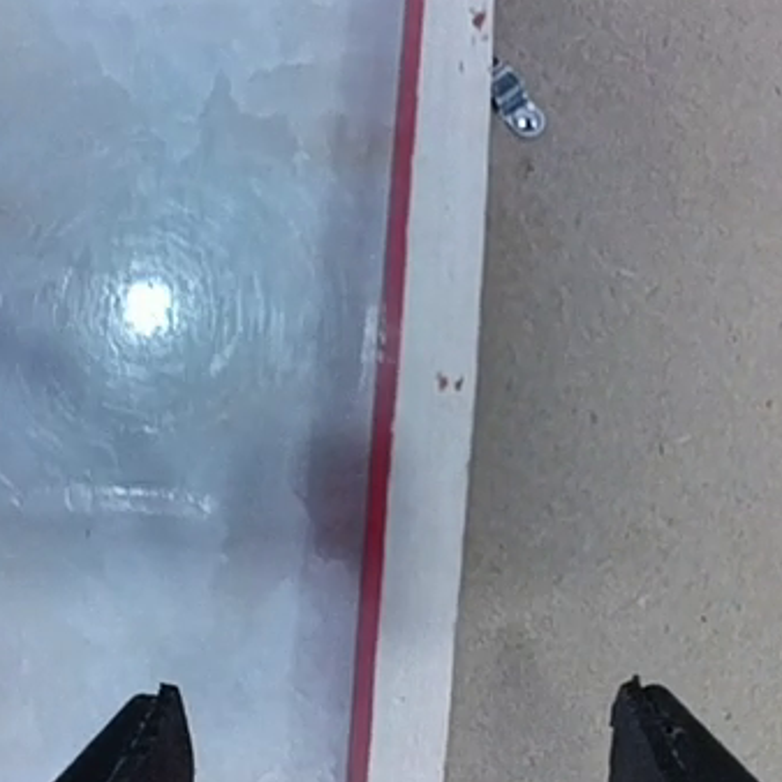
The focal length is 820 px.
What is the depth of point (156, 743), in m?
0.082
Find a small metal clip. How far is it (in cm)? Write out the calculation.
Location: (512, 105)
Opposite edges: (492, 72), (534, 136)
Span in pixels = sqrt((534 - 492)^2 + (136 - 72)^2) = 77 px
True span ≈ 1.7 cm
Distance from the camera = focal length * true span / span in pixels = 820 * 1.7 / 77 = 18.1 cm
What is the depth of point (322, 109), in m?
0.173
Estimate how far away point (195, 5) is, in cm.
16.9
